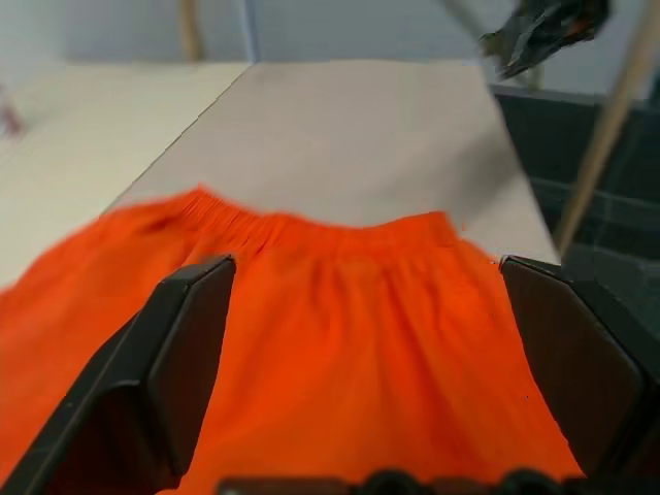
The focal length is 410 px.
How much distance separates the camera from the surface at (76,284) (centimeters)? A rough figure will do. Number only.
27
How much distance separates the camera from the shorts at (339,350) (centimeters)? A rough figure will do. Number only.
22
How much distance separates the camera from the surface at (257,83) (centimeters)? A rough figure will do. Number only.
63
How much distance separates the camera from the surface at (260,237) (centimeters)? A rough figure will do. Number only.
30
